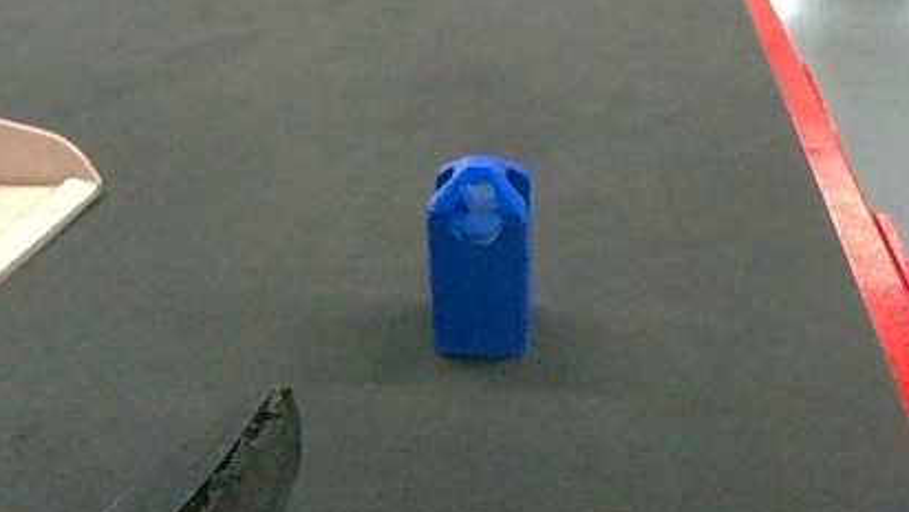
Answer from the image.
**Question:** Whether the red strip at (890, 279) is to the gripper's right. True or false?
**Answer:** true

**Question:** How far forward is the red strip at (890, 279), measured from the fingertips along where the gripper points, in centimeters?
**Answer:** approximately 33.2 centimeters

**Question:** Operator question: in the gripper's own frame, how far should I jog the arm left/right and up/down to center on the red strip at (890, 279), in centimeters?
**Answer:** 16.5 centimeters right / 22.6 centimeters down

